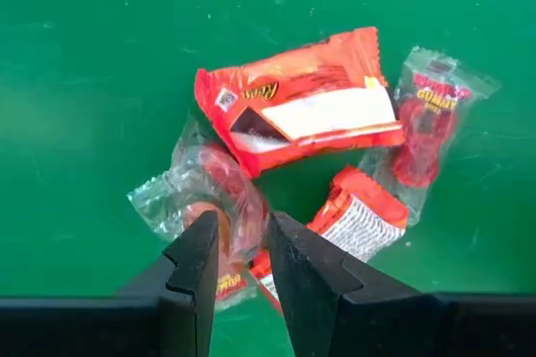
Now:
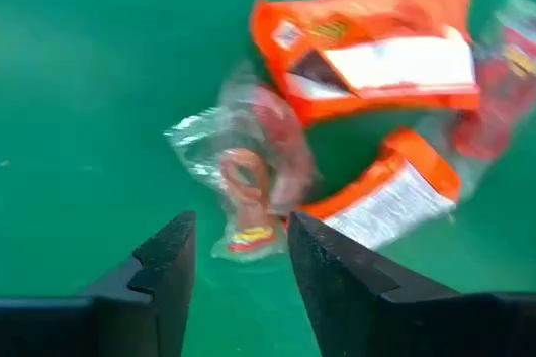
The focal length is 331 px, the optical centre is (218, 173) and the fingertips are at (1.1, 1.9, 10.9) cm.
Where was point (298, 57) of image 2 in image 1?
[238, 117]
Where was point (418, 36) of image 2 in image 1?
[342, 89]
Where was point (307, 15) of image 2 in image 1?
[242, 80]
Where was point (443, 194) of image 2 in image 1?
[391, 223]
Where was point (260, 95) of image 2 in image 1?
[209, 154]
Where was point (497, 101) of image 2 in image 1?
[419, 135]
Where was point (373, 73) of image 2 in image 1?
[307, 123]
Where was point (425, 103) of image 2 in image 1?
[357, 144]
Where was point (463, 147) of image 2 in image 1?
[401, 178]
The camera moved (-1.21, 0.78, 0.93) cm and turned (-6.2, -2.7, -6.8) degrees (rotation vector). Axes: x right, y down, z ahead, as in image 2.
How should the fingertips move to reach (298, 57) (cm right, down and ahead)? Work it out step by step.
Match in image 1: (238, 117)
Lens distortion: small
Without the rotation = (238, 117) rotated by (6.2, 2.7, 6.8) degrees = (263, 83)
Parallax in x = 263 - 298 = -35 px
Pixels from centre = 263 - 218 = 45 px
Depth = (focal length * move right - pixels from centre * move ahead) / parallax = (331 * (-1.21) - 45 * 0.93) / (-35) = (-400.51 - 41.85) / (-35) = -442.36 / (-35) = 12.6 cm
Right of the camera = (x - centre x) * depth / focal length = (298 - 218) * 12.6 / 331 = 3.0 cm
Down from the camera = (y - centre y) * depth / focal length = (57 - 173) * 12.6 / 331 = -4.4 cm
From the fingertips = (right, down, depth) - fingertips = (3.0, -4.4, 12.6) - (1.1, 1.9, 10.9) = (1.9, -6.3, 1.7) cm
Would the fingertips close on that exact spot? no
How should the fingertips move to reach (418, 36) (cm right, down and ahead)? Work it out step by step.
Match in image 1: (342, 89)
Lens distortion: small
Without the rotation = (342, 89) rotated by (6.2, 2.7, 6.8) degrees = (376, 65)
Parallax in x = 376 - 418 = -42 px
Pixels from centre = 376 - 218 = 158 px
Depth = (focal length * move right - pixels from centre * move ahead) / parallax = (331 * (-1.21) - 158 * 0.93) / (-42) = (-400.51 - 146.94) / (-42) = -547.45 / (-42) = 13.0 cm
Right of the camera = (x - centre x) * depth / focal length = (418 - 218) * 13.0 / 331 = 7.9 cm
Down from the camera = (y - centre y) * depth / focal length = (36 - 173) * 13.0 / 331 = -5.4 cm
From the fingertips = (right, down, depth) - fingertips = (7.9, -5.4, 13.0) - (1.1, 1.9, 10.9) = (6.8, -7.3, 2.1) cm
Would the fingertips close on that exact spot? no
